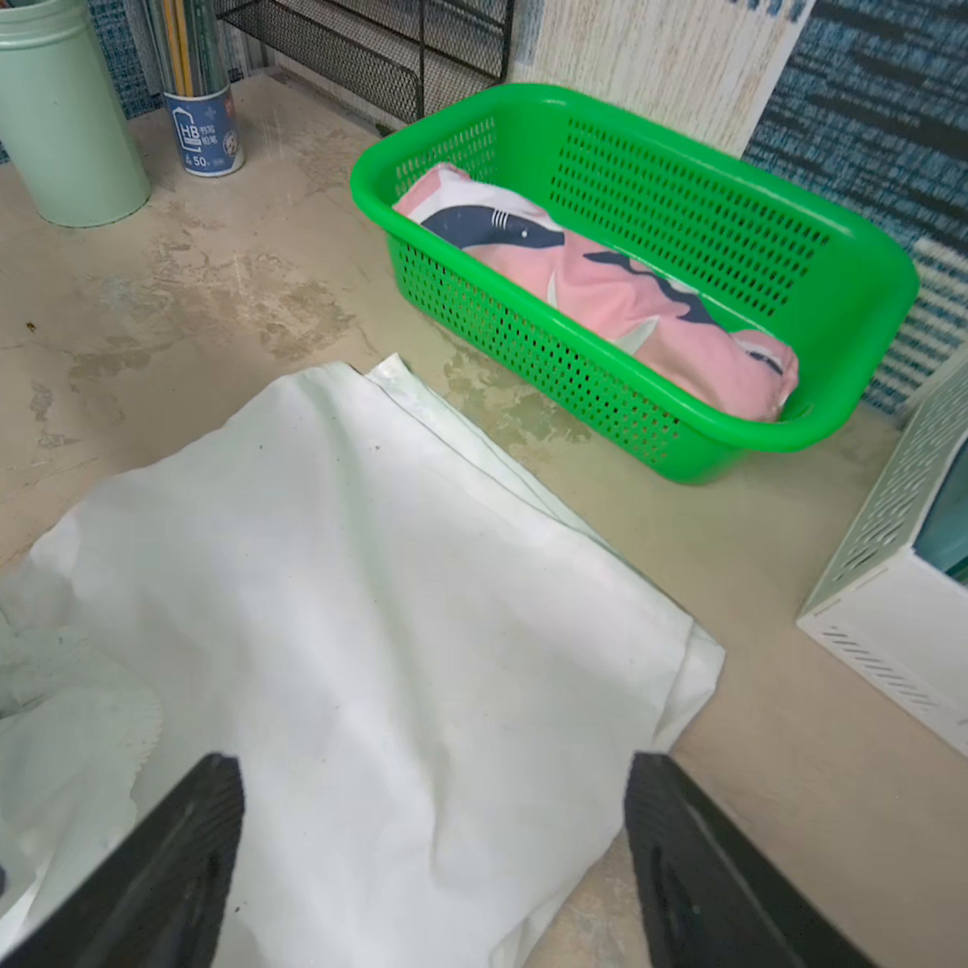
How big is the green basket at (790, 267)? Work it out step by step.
Physical size: about 38.1 cm
Opposite edges: (386, 138), (858, 399)
Apparent size = sqrt((858 - 386)^2 + (399 - 138)^2) = 539 px
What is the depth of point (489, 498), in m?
0.38
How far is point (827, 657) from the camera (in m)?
0.33
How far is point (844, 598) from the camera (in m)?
0.31
